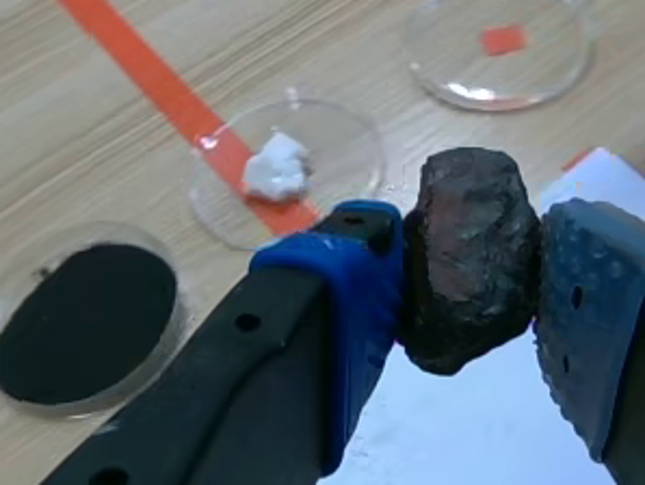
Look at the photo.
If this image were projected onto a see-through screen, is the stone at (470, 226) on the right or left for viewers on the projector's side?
Right.

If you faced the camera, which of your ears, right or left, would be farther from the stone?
Right.

